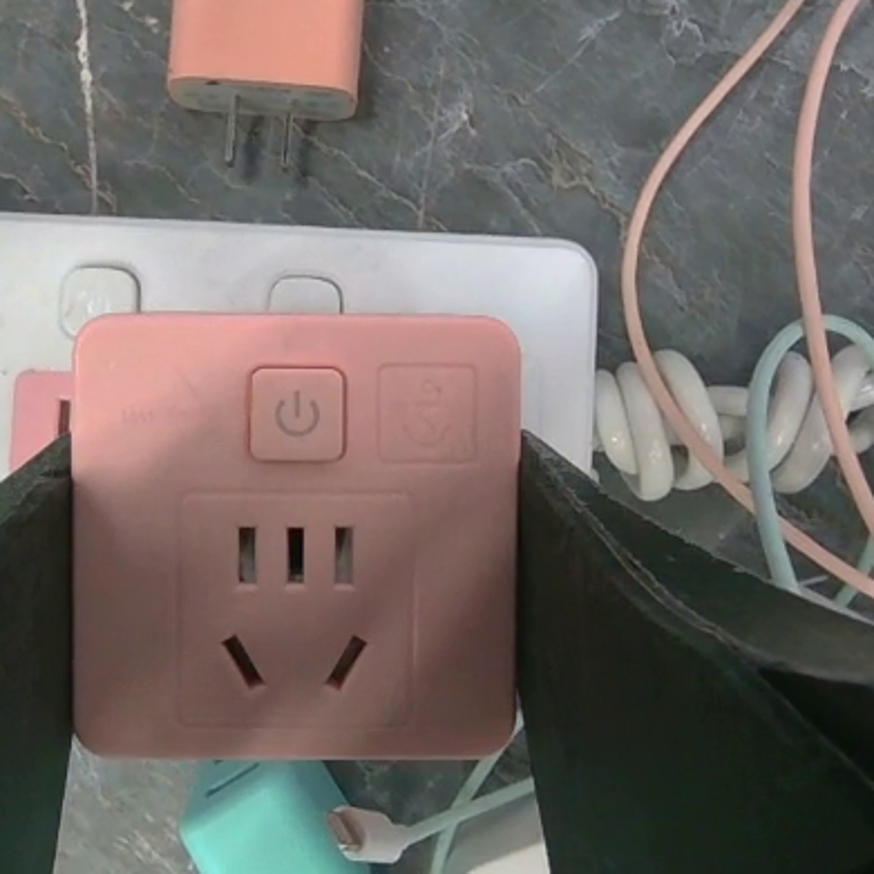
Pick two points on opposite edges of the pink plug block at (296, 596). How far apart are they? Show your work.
Actual span ~ 5.7 cm
Opposite edges: (296, 318), (296, 756)
Span in pixels = 756 - 318 = 438 px
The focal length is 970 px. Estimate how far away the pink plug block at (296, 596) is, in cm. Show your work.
Depth = focal length * actual span / span in pixels = 970 * 5.7 / 438 = 12.6 cm
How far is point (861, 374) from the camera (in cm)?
20.0
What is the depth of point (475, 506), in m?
0.126
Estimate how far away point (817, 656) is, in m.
0.066
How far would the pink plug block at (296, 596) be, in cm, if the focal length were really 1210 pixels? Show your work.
Depth = focal length * actual span / span in pixels = 1210 * 5.7 / 438 = 15.7 cm
